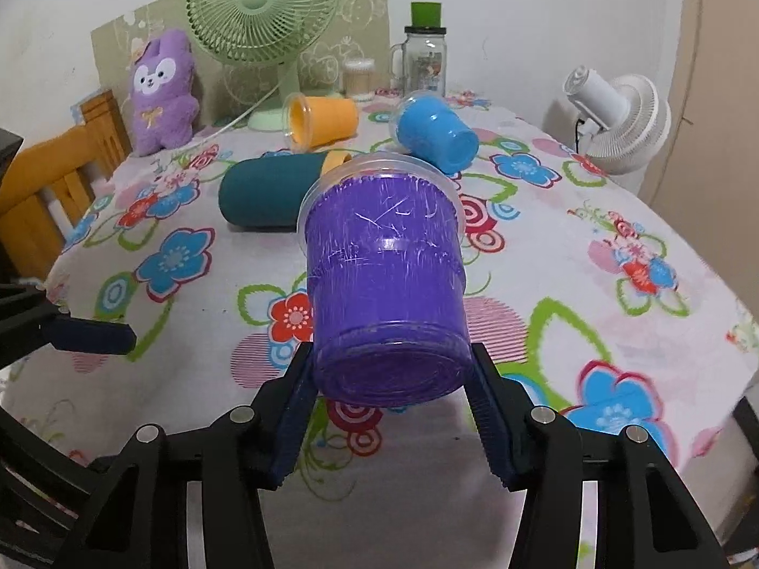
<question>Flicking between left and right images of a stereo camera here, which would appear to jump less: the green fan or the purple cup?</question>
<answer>The green fan.</answer>
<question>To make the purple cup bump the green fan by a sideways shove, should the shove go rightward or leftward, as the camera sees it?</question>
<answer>Leftward.</answer>
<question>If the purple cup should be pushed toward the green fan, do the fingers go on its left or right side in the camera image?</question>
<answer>Right.</answer>
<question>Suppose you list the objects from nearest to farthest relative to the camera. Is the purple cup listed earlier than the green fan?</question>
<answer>Yes.</answer>
